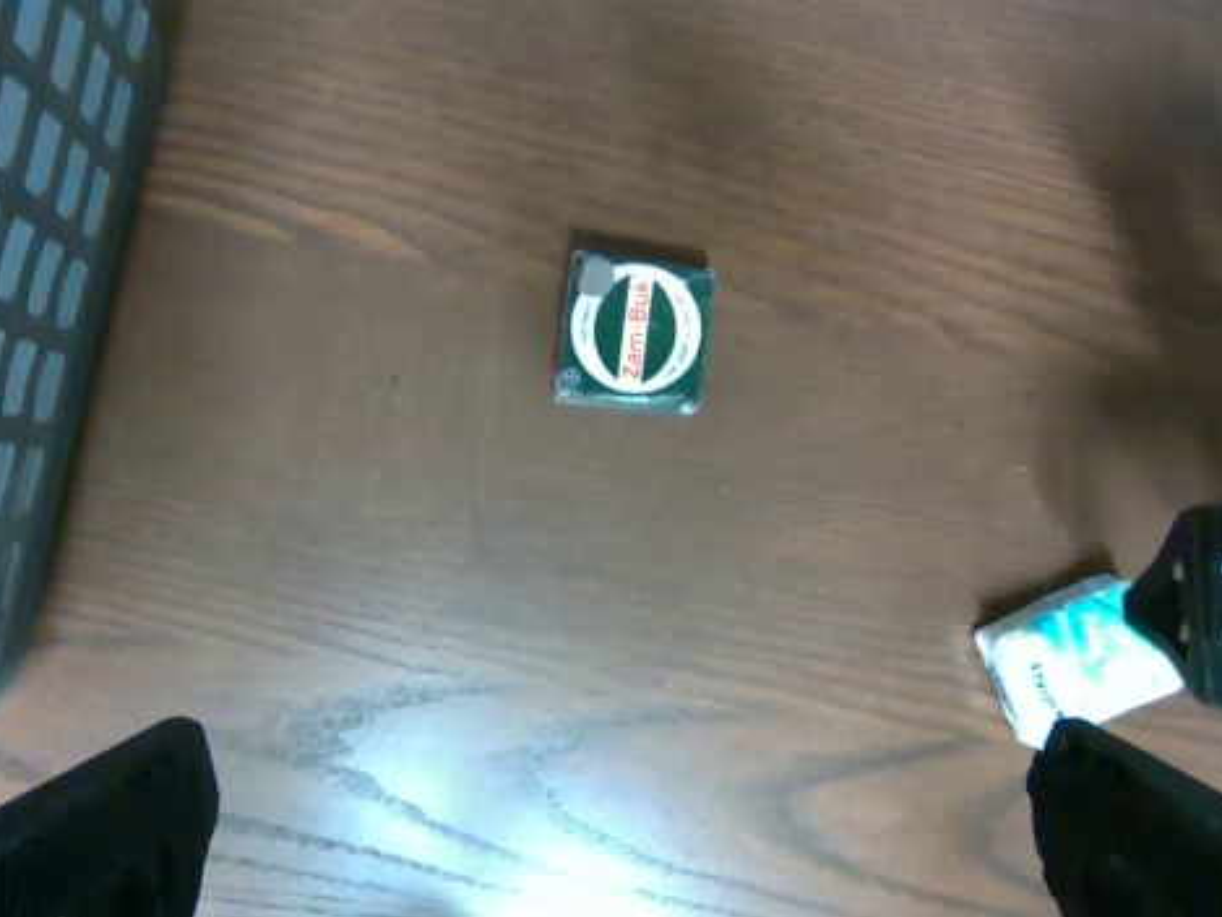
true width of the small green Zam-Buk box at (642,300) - 6 centimeters.
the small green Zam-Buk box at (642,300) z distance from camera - 36 centimeters.
